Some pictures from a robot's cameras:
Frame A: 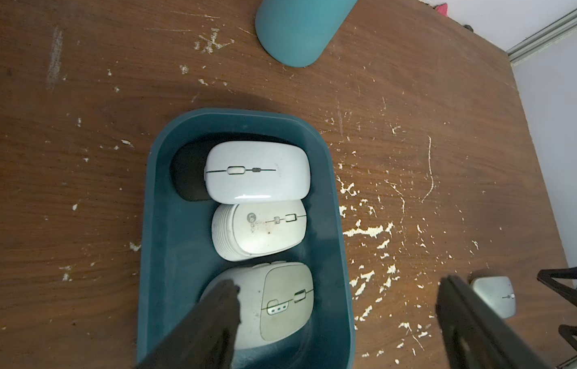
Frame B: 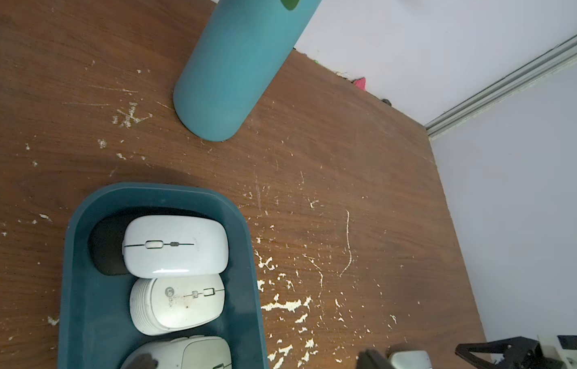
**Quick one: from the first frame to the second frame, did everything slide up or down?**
Down

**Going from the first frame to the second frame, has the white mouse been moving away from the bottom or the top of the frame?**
The top

